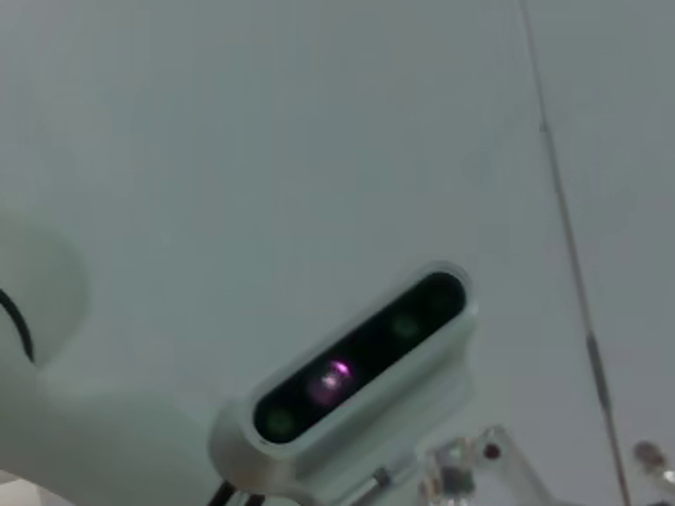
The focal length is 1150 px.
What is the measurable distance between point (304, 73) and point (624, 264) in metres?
0.22

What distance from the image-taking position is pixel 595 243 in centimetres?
70.7

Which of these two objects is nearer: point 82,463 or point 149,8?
point 82,463

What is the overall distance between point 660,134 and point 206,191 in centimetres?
27.2

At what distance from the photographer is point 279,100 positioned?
2.330ft

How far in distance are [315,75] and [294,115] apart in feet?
0.09

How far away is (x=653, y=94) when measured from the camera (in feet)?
2.28

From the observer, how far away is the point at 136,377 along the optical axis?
737mm

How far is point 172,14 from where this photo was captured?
710 millimetres

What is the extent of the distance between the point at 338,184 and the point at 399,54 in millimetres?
85

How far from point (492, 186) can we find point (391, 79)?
0.09 m

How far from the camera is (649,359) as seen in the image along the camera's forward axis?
0.71 m

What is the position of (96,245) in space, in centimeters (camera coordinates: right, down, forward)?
(-15.4, -0.5, 73.0)

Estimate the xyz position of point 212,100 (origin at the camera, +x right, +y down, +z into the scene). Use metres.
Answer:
(-0.077, -0.095, 0.713)

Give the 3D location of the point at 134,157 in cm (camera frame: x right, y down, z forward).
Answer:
(-12.8, -6.0, 72.1)

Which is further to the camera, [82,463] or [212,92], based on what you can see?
[212,92]

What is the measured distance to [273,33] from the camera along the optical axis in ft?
2.32

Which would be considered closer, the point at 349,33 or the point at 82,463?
the point at 82,463

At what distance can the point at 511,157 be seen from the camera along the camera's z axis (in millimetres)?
704

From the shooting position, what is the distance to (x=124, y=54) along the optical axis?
715 mm

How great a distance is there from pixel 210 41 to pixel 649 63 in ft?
0.85
